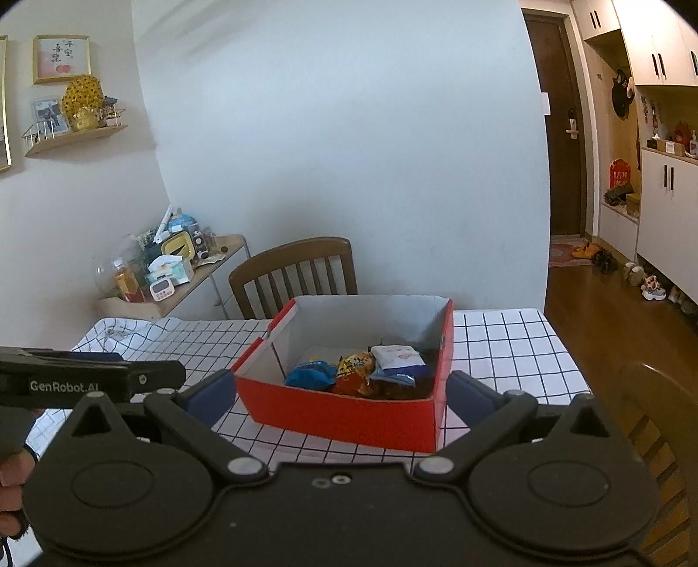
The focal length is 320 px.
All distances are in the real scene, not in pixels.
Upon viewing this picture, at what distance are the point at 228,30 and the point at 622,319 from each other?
258.9 cm

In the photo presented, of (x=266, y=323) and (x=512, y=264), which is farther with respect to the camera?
(x=512, y=264)

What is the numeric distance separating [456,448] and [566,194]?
124.50 inches

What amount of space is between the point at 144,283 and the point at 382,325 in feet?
2.848

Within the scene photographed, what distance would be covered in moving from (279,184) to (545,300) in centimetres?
177.1

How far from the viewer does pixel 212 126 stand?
114.3 centimetres

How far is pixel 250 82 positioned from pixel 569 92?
8.680ft

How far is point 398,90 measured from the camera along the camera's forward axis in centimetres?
97.4

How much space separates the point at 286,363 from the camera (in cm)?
55.6

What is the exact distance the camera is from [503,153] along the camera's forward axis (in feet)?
3.314

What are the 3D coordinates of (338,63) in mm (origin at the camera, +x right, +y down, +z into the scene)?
(-18, -846, 955)

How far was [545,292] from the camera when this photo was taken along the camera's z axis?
49.06 inches

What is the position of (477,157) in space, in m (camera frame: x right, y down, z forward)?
(0.493, -0.512, 1.040)

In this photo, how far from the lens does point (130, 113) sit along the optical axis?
1.030 m

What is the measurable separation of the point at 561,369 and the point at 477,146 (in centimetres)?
90.2

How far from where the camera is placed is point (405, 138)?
41.72 inches

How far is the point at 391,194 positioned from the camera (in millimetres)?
1179

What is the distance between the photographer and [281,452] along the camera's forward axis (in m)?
0.414

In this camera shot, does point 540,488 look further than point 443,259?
No

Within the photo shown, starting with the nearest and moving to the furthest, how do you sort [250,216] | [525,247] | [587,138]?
[525,247], [250,216], [587,138]

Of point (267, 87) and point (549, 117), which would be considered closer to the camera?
point (267, 87)

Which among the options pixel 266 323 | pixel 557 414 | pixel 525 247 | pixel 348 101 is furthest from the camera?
pixel 525 247

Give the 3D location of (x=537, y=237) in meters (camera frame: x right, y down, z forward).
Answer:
(0.790, -0.242, 1.136)
